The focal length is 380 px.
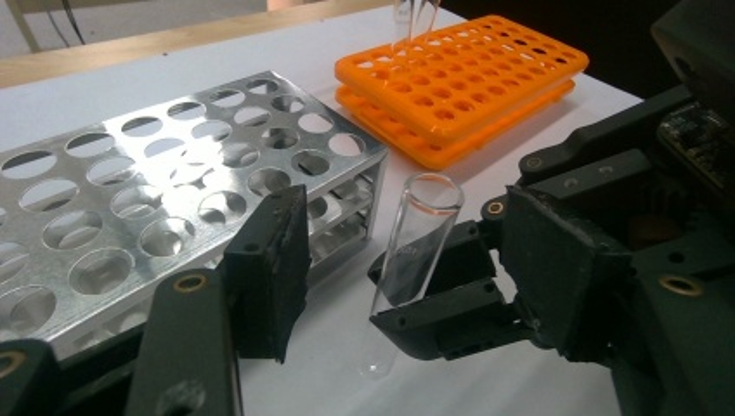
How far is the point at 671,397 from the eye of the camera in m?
0.049

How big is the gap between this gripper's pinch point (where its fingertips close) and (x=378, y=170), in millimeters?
92

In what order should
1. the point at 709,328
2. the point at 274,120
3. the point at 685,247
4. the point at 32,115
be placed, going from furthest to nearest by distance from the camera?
the point at 32,115, the point at 274,120, the point at 685,247, the point at 709,328

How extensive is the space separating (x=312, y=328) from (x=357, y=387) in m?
0.038

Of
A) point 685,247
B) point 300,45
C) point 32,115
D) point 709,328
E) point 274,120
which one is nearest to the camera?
point 709,328

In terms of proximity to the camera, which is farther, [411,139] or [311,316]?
[411,139]

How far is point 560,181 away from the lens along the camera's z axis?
0.406ft

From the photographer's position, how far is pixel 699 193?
10.0cm

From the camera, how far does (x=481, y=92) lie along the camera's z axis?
0.985 feet

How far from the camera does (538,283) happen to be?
8.3cm

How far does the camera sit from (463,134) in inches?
10.59

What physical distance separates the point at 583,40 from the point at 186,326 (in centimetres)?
111.2

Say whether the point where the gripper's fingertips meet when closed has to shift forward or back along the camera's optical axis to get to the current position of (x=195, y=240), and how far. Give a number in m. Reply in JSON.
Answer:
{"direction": "forward", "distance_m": 0.030}

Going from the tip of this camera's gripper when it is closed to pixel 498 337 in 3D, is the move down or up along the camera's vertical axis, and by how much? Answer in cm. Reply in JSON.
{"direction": "down", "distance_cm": 3.6}

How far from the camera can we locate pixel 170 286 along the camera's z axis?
2.83 inches

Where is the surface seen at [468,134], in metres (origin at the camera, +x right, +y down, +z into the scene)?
(0.074, -0.054, 0.274)

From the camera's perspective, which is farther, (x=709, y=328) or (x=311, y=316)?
(x=311, y=316)

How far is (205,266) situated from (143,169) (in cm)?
5.2

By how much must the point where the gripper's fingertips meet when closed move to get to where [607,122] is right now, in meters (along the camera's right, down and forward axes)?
(0.071, -0.031, 0.014)

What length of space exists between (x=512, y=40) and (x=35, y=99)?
434 mm

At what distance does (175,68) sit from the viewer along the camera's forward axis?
14.22 inches

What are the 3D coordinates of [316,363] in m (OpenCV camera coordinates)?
(-0.026, 0.077, 0.188)

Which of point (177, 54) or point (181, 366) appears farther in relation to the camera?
point (177, 54)

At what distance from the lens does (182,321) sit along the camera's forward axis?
0.205ft

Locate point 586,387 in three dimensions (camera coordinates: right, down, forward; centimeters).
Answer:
(11.4, 9.3, 19.4)

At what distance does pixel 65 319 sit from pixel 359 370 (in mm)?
124

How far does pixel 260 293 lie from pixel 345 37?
0.446 metres
